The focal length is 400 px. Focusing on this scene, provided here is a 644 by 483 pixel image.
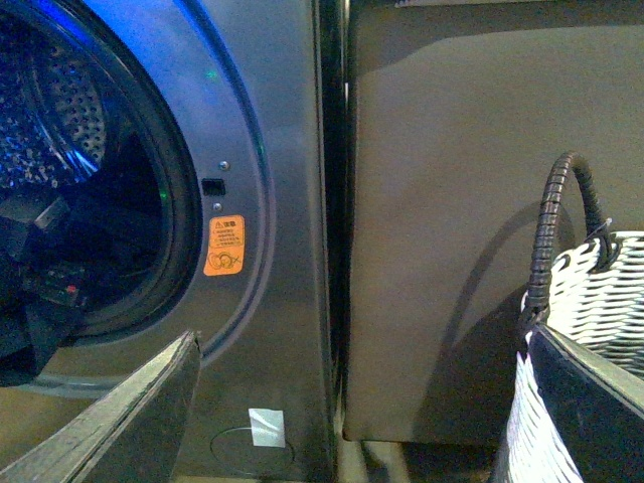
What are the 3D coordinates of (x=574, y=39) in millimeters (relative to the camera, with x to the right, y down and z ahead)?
(172, -141, 271)

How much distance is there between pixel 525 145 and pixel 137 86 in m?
0.29

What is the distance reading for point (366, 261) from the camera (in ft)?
1.24

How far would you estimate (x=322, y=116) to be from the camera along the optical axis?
31.6cm

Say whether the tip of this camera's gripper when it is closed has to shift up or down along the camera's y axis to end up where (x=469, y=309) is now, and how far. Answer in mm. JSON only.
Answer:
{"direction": "down", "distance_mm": 39}

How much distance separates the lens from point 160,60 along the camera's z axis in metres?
0.28

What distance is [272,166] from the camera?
0.31m

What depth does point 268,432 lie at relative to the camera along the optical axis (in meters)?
0.48

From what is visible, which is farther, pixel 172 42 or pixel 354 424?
pixel 354 424

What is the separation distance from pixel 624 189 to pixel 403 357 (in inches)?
10.00

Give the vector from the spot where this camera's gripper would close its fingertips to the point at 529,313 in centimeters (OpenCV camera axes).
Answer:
(11.1, 1.6, 12.8)

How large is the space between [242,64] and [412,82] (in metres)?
0.12

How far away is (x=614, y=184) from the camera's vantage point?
1.036 ft

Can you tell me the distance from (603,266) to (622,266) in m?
0.04

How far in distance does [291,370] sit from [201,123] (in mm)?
261

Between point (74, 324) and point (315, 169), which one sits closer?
point (315, 169)

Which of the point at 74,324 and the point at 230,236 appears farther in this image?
the point at 74,324

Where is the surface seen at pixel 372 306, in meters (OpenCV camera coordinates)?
(0.051, 0.060, 0.402)

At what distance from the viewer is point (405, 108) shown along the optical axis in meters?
0.30

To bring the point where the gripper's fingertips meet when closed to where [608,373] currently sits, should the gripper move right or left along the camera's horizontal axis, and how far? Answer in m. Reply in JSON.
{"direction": "right", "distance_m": 0.048}

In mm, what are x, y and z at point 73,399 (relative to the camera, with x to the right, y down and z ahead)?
(-302, 187, 482)

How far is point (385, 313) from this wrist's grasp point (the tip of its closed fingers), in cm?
31.2

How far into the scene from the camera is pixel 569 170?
0.24 m

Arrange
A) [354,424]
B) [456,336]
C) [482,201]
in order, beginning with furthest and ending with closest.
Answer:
[354,424], [456,336], [482,201]

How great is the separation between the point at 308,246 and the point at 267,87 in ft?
0.43

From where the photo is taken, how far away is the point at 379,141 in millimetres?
319

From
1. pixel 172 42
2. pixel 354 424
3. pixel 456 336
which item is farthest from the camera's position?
pixel 354 424
